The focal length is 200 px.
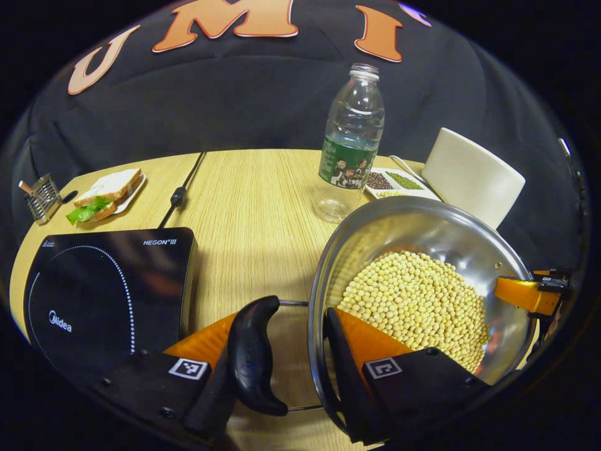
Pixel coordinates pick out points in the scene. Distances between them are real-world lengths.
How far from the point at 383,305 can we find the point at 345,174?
6.33 inches

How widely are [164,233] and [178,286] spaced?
66 millimetres

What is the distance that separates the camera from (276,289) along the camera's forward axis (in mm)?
175

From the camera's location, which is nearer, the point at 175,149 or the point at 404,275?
the point at 404,275

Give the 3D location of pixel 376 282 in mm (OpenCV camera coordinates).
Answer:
(77, 64, 183)

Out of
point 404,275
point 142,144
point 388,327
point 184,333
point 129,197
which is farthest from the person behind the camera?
point 142,144

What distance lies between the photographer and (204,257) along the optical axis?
189 mm

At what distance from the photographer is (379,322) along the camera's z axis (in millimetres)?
152

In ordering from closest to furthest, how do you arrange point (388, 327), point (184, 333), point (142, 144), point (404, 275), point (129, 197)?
point (184, 333), point (388, 327), point (404, 275), point (129, 197), point (142, 144)

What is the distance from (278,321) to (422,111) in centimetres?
57.8

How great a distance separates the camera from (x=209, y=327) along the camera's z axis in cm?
10.0

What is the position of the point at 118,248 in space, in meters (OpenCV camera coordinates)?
(-0.172, 0.025, 0.129)

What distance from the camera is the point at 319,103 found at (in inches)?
15.26

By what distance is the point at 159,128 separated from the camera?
0.352 metres

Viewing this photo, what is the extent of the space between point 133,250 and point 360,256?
212 mm

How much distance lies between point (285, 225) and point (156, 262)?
0.502 ft

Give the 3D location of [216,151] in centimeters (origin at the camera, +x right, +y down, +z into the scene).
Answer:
(-19.0, -19.6, 40.7)

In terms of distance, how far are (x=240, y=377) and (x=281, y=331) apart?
0.304 ft

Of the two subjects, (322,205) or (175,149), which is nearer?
(322,205)

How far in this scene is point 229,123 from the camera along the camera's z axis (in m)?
0.401

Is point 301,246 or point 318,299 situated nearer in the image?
point 318,299

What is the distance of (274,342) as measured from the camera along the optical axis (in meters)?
0.138

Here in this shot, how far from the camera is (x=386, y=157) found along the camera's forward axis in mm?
475
